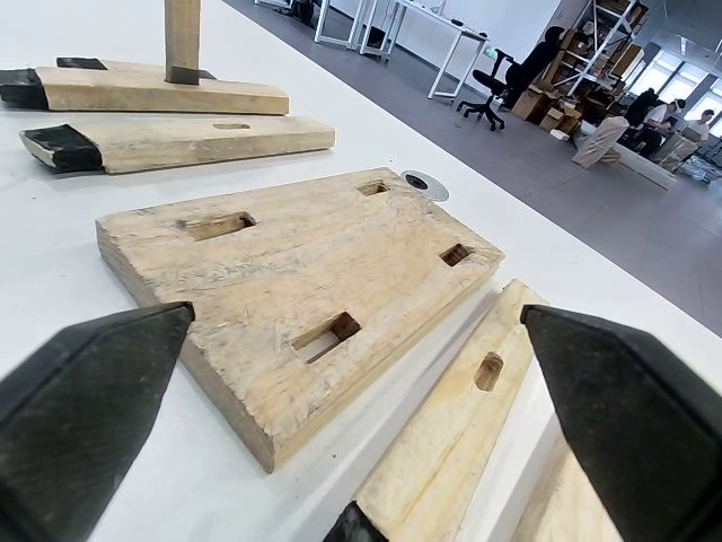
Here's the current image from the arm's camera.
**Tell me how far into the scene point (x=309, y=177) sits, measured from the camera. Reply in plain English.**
Point (x=309, y=177) sits 0.307m from the camera.

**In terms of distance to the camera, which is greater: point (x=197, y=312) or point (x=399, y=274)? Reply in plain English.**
Depth comparison of point (x=197, y=312) and point (x=399, y=274): the farther is point (x=399, y=274).

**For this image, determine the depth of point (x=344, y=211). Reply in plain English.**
Measured from the camera, point (x=344, y=211) is 0.244m away.

